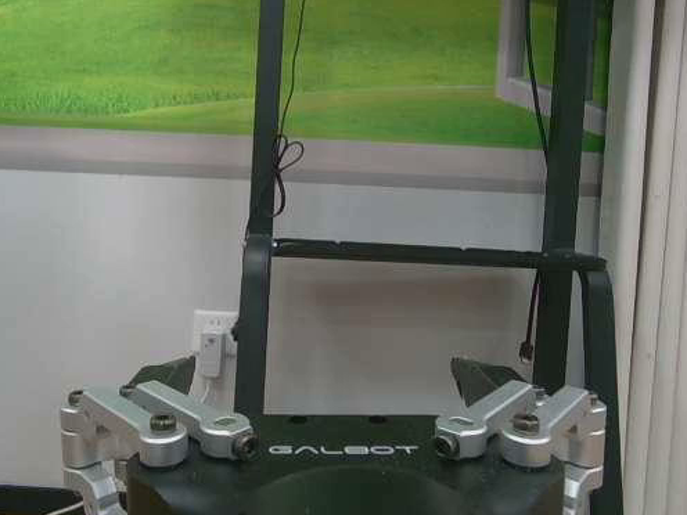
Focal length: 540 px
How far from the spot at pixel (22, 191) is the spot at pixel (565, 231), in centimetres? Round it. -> I'd say 101 cm.
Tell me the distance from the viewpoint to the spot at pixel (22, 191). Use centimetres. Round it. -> Somewhere near 100 cm.
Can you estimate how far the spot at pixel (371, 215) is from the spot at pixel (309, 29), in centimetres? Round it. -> Roughly 38 cm.
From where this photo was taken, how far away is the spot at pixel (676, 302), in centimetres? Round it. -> 96 cm, roughly.
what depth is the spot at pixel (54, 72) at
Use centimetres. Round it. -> Maybe 99 cm.
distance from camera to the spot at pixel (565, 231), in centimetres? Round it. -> Somewhere near 97 cm.
